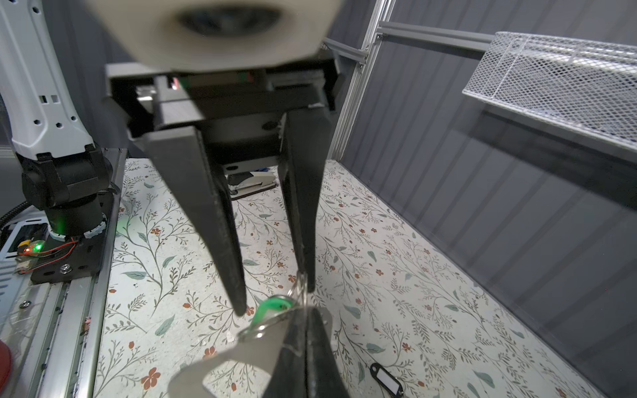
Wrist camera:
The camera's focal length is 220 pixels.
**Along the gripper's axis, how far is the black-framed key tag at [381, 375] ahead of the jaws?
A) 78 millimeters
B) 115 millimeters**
B) 115 millimeters

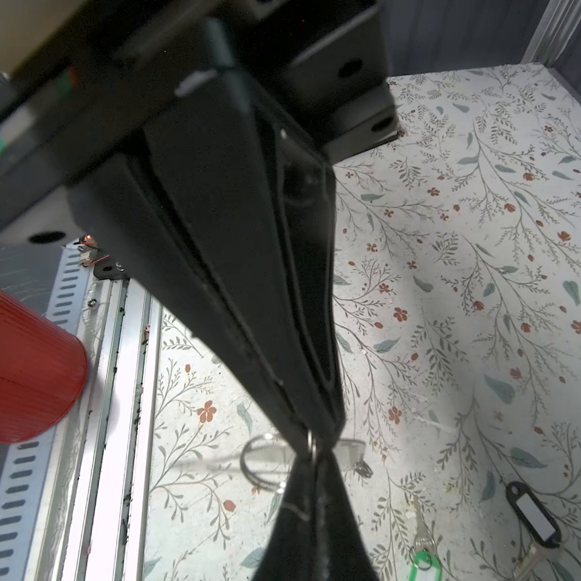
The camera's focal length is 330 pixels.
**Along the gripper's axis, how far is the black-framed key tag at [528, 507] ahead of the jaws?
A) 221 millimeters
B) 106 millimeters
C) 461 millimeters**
B) 106 millimeters

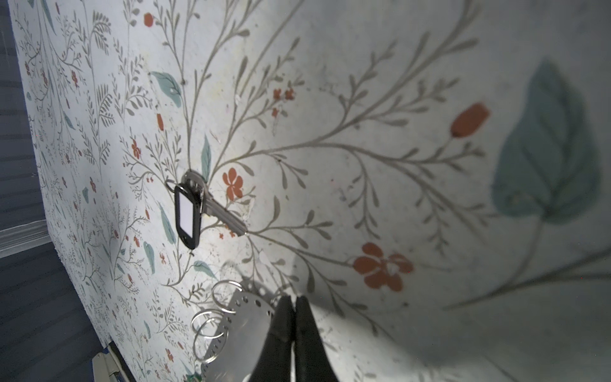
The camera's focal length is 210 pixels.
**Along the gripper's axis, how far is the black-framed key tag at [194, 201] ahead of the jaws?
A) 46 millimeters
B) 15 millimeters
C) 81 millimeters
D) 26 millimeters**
A) 46 millimeters

